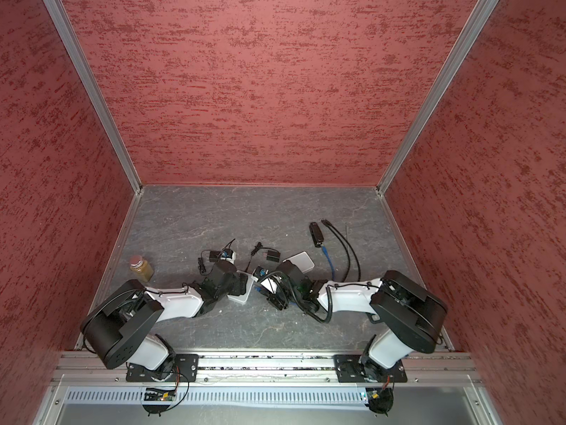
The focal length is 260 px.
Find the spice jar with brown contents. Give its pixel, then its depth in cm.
(142, 268), 86.6 cm
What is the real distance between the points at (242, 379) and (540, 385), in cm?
71.4
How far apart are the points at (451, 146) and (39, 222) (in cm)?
127.7
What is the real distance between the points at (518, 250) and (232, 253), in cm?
75.9
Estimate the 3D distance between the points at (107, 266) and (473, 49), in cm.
146.0
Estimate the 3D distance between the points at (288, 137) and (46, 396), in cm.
114.9
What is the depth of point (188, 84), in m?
0.894
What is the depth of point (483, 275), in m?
0.738
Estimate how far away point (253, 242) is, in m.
1.041
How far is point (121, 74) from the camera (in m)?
0.874
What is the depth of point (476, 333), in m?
0.761
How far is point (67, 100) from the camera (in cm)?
79.5
